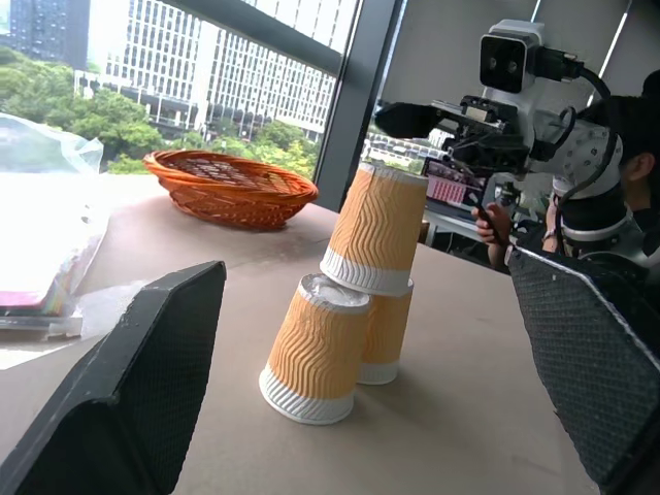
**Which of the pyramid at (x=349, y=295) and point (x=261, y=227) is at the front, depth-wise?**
The pyramid at (x=349, y=295)

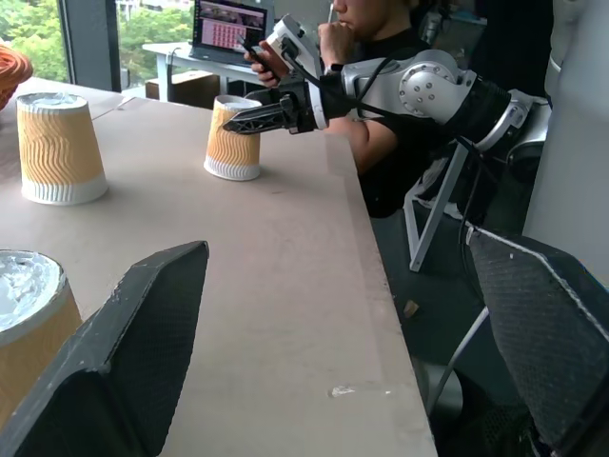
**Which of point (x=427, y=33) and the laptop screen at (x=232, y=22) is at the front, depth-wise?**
Point (x=427, y=33)

